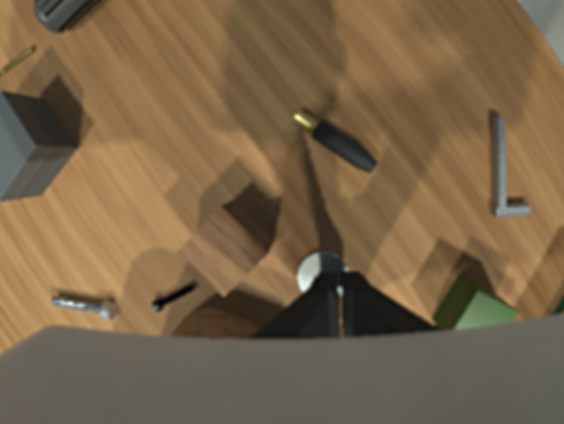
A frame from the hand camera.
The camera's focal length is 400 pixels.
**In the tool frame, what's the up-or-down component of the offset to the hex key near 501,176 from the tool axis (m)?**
Up: 0.049m.

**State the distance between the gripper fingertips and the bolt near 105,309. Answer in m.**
Approx. 0.112m.

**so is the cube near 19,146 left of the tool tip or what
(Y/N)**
Y.

